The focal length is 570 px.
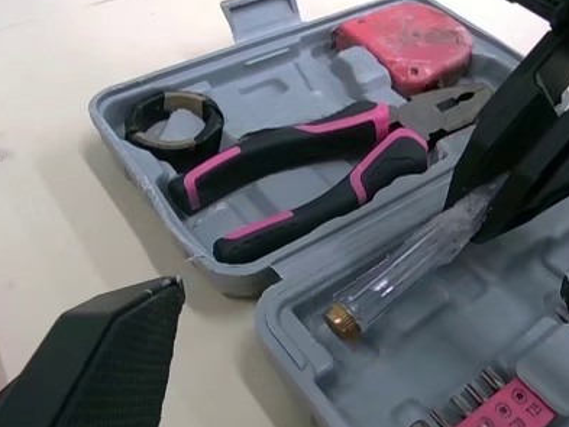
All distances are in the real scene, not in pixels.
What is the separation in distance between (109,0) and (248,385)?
253 millimetres

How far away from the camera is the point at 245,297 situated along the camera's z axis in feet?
0.65

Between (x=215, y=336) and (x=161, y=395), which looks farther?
(x=215, y=336)

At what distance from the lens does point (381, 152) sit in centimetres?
22.2

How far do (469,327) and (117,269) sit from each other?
124 millimetres

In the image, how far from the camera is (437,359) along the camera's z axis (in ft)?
0.56

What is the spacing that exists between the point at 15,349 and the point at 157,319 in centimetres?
12.2

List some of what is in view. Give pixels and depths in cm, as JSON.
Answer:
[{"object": "pink tape measure", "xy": [403, 44], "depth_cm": 27.9}, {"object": "small black roll", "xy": [175, 119], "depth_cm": 25.4}]

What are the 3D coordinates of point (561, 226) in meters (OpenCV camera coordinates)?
(0.101, 0.005, 0.200)

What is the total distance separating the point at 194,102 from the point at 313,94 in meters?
0.05

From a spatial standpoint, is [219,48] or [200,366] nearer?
[200,366]

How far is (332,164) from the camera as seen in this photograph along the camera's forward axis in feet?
0.77

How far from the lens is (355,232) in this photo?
196 mm

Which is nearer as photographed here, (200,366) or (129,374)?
(129,374)

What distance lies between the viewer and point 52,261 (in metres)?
0.21

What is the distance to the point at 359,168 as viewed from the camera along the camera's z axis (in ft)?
0.71

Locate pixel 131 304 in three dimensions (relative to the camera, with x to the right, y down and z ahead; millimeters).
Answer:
(-21, 13, 81)

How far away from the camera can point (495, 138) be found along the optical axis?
18.1cm
